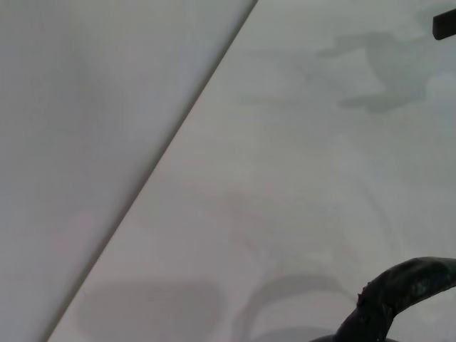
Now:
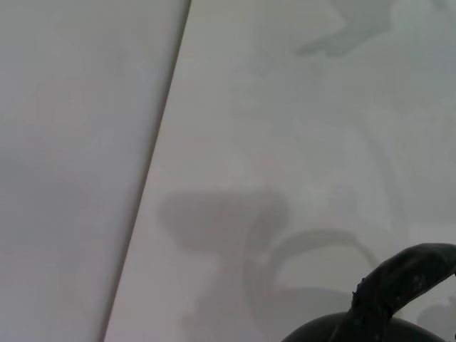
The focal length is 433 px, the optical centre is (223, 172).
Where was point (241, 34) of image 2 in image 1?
[285, 52]
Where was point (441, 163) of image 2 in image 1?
[448, 193]
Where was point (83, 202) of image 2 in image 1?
[113, 131]
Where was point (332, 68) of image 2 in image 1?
[361, 96]
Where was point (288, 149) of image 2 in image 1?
[308, 152]
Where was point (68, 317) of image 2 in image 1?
[58, 238]
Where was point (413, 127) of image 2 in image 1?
[427, 158]
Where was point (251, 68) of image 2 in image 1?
[287, 79]
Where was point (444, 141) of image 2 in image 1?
[453, 175]
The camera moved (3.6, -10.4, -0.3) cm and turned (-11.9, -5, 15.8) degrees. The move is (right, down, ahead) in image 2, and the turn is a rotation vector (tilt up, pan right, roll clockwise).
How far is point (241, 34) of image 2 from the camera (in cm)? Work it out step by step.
Match in image 1: (285, 52)
Lens distortion: small
Corrected for the turn = (285, 52) rotated by (11.9, 5, -15.8) degrees = (279, -73)
Parallax in y = -73 - 34 = -107 px
Pixels from centre = -73 - 172 = -245 px
Depth = (focal length × move down - pixels from centre × move ahead) / parallax = (433 × (-10.4) - (-245) × (-0.3)) / (-107) = (-4503.2 - 73.5) / (-107) = -4576.7 / (-107) = 42.8 cm
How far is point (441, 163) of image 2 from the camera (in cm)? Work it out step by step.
Match in image 1: (448, 193)
Lens distortion: small
Corrected for the turn = (448, 193) rotated by (11.9, 5, -15.8) degrees = (489, 29)
Parallax in y = 29 - 163 = -134 px
Pixels from centre = 29 - 172 = -143 px
Depth = (focal length × move down - pixels from centre × move ahead) / parallax = (433 × (-10.4) - (-143) × (-0.3)) / (-134) = (-4503.2 - 42.9) / (-134) = -4546.1 / (-134) = 33.9 cm
